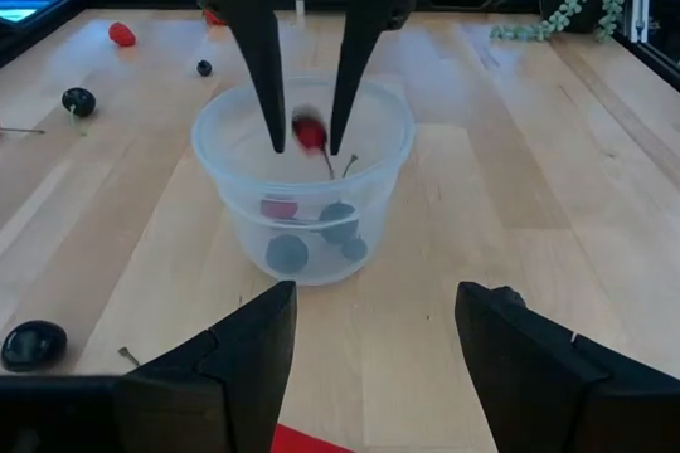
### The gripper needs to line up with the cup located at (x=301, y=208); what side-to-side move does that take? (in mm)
Left by 27mm.

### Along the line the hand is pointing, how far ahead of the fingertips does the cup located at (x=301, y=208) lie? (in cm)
6.6cm.

